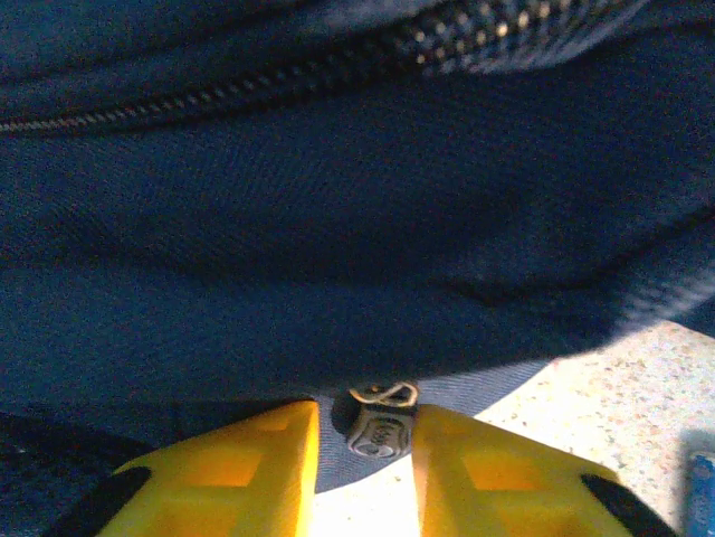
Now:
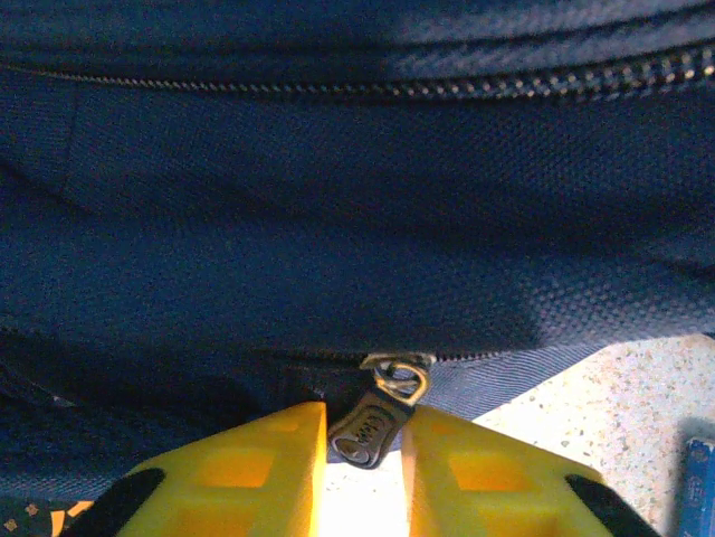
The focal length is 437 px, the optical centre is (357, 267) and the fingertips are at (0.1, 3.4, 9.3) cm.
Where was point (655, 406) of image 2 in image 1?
[652, 419]
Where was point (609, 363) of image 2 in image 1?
[597, 374]
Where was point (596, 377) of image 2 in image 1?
[584, 390]
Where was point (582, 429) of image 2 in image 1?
[571, 446]
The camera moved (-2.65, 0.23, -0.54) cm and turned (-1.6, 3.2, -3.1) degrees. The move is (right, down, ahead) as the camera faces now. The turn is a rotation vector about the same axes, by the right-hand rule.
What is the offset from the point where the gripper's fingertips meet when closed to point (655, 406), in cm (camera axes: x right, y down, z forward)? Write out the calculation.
Same point in image 1: (652, 419)
Lens distortion: small
With the camera's turn undone = (652, 419) rotated by (1.6, -3.2, 3.1) degrees = (607, 415)
Parallax in x = 607 - 655 = -48 px
Pixels from centre = 607 - 357 = 250 px
Depth = (focal length * move right - pixels from centre * move ahead) / parallax = (437 * (-2.65) - 250 * (-0.54)) / (-48) = (-1158.05 - (-135)) / (-48) = -1023.05 / (-48) = 21.3 cm
Right of the camera ≈ 14.8 cm
Down from the camera ≈ 6.8 cm
From the fingertips = (right, down, depth) - fingertips = (14.8, 6.8, 21.3) - (0.1, 3.4, 9.3) = (14.7, 3.4, 12.0) cm
Between the fingers? no
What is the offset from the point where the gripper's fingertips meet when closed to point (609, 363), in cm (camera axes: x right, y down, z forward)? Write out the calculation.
Same point in image 1: (597, 374)
Lens distortion: small
With the camera's turn undone = (597, 374) rotated by (1.6, -3.2, 3.1) degrees = (559, 370)
Parallax in x = 559 - 609 = -50 px
Pixels from centre = 559 - 357 = 202 px
Depth = (focal length * move right - pixels from centre * move ahead) / parallax = (437 * (-2.65) - 202 * (-0.54)) / (-50) = (-1158.05 - (-109.08)) / (-50) = -1048.97 / (-50) = 21.0 cm
Right of the camera ≈ 12.3 cm
Down from the camera ≈ 4.6 cm
From the fingertips = (right, down, depth) - fingertips = (12.3, 4.6, 21.0) - (0.1, 3.4, 9.3) = (12.2, 1.2, 11.7) cm
Between the fingers? no
